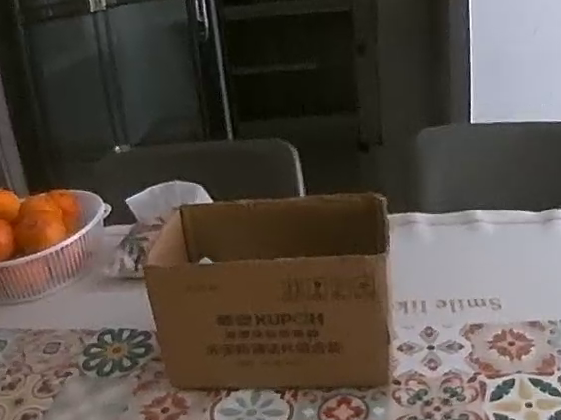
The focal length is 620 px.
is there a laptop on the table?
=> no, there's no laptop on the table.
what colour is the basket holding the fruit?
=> the fruit basket is white.
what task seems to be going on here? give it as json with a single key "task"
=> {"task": "possibly putting things into or taking things out of an open cardboard box on a table"}
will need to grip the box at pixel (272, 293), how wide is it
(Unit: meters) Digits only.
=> 0.230
